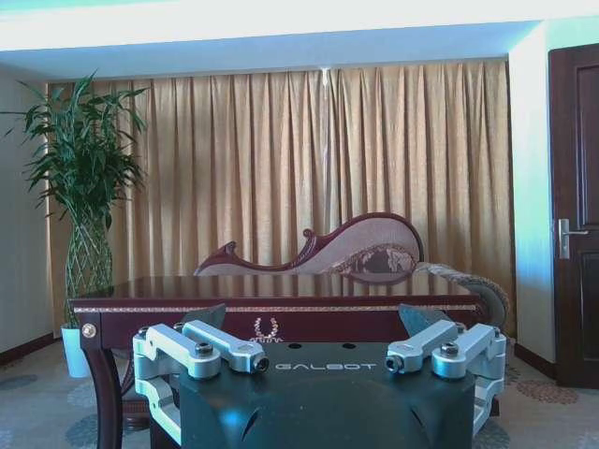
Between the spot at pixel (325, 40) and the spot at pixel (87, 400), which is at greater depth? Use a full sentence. Comparing how far the spot at pixel (325, 40) and the spot at pixel (87, 400) are from the camera, the farther is the spot at pixel (325, 40).
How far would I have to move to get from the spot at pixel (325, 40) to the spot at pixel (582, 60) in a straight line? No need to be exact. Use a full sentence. The distance from the spot at pixel (325, 40) to the spot at pixel (582, 60) is 5 ft.
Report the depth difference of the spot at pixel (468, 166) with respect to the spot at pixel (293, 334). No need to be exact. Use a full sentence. The camera's distance to the spot at pixel (468, 166) is greater than its distance to the spot at pixel (293, 334) by 7 ft.
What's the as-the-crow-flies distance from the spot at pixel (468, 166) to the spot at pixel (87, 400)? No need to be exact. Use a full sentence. The direct distance between the spot at pixel (468, 166) and the spot at pixel (87, 400) works out to 11 ft.
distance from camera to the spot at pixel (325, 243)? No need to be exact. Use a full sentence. The spot at pixel (325, 243) has a depth from the camera of 9 ft.
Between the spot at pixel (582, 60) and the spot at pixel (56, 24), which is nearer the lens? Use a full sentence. Of the spot at pixel (56, 24) and the spot at pixel (582, 60), nearest the camera position is the spot at pixel (582, 60).
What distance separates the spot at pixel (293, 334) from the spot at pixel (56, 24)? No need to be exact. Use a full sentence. The direct distance between the spot at pixel (293, 334) and the spot at pixel (56, 24) works out to 9 ft.
